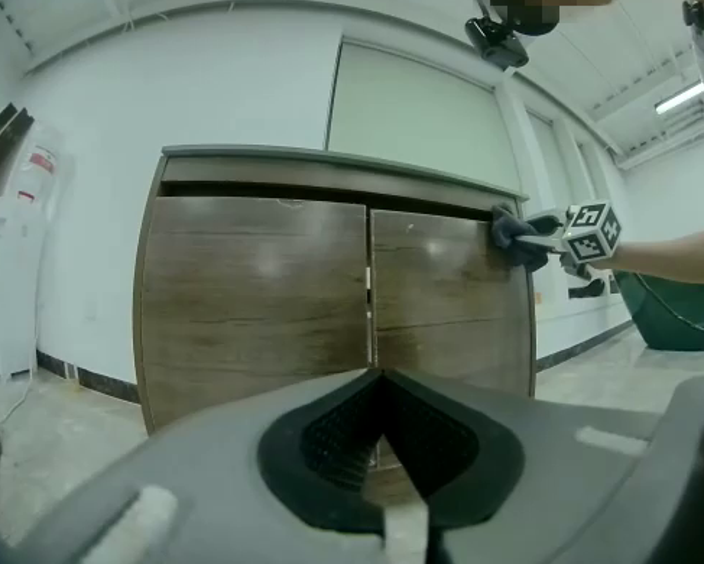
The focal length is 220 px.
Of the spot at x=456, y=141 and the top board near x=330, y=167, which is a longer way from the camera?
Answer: the spot at x=456, y=141
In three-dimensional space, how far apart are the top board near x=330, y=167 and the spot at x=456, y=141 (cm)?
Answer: about 142.0 cm
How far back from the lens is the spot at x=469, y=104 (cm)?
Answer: about 129.5 cm
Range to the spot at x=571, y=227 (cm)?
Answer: about 24.1 cm
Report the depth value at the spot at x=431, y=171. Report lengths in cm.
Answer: about 36.2 cm
